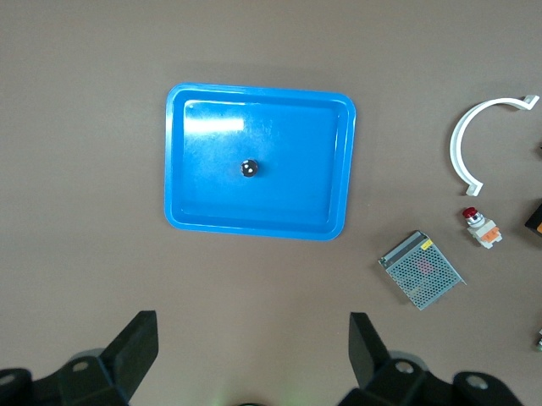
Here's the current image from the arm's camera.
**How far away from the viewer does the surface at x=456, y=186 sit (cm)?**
61.9 cm.

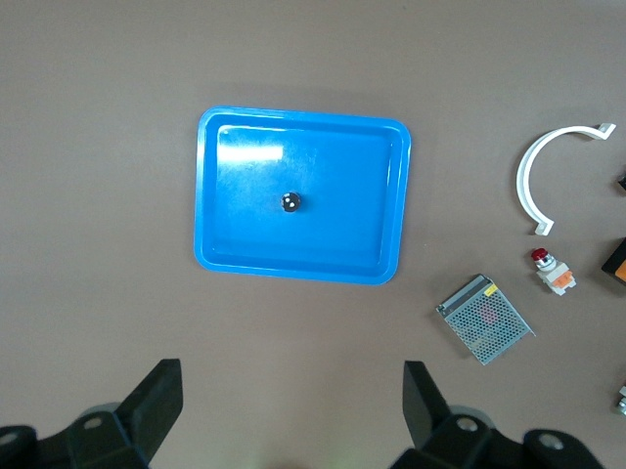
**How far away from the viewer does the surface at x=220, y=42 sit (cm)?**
59.8 cm.

